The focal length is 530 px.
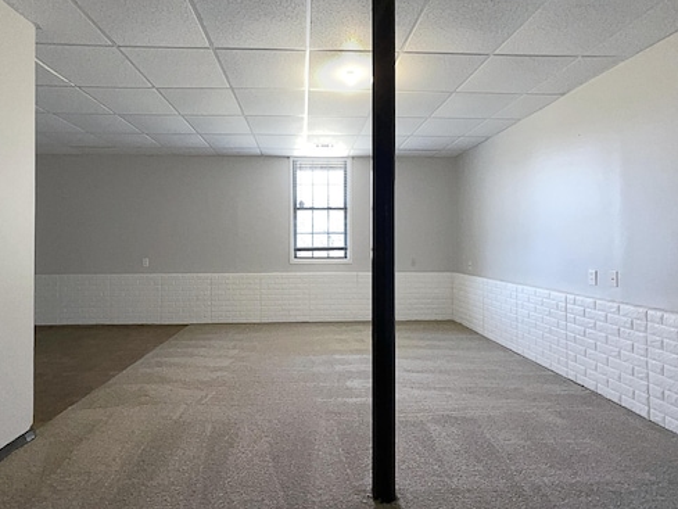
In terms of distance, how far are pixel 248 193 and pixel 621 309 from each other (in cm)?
554

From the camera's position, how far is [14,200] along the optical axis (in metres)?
3.00

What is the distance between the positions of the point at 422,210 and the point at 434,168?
68 centimetres

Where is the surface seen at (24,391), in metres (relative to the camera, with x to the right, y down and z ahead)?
(-1.87, 0.82, 3.14)

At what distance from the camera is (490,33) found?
136 inches

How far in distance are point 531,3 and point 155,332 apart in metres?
6.09

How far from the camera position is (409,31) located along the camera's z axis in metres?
3.42

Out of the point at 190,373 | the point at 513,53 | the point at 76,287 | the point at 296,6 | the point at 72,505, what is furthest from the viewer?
the point at 76,287

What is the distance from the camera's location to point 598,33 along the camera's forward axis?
3460 millimetres

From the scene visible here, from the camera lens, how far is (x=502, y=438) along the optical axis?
3.30 metres

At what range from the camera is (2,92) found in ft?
9.41

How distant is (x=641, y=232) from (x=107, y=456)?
3757 millimetres

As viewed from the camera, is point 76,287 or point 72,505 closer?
point 72,505

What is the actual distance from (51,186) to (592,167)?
7.22 m

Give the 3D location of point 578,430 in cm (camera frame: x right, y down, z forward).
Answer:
(152, 112, 346)

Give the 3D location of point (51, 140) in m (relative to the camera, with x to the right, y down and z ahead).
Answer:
(-3.73, -1.48, 6.79)

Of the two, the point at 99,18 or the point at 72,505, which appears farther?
the point at 99,18

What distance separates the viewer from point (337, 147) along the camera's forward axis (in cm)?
743

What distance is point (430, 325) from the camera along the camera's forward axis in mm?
7809

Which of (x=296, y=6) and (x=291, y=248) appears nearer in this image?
(x=296, y=6)

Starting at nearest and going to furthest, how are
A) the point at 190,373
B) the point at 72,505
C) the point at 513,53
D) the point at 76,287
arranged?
1. the point at 72,505
2. the point at 513,53
3. the point at 190,373
4. the point at 76,287

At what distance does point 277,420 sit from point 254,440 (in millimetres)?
375

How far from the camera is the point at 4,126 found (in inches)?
114
